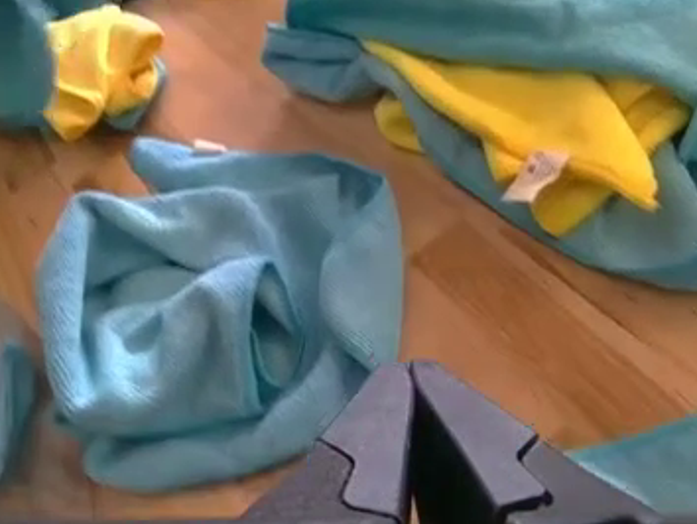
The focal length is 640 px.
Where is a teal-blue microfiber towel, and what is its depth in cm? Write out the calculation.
Position in the image: (221, 284)
Opposite edges: (40, 315), (400, 315)
Span in the image = 400 − 40 = 360 px
True span ≈ 18.4 cm
Depth = focal length × true span / span in the image = 640 × 18.4 / 360 = 32.7 cm
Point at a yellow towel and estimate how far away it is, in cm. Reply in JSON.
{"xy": [103, 42], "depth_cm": 48.9}
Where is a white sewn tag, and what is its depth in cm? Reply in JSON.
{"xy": [546, 160], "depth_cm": 30.0}
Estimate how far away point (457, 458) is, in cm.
7.4
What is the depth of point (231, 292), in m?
0.30
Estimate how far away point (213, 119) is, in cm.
47.0
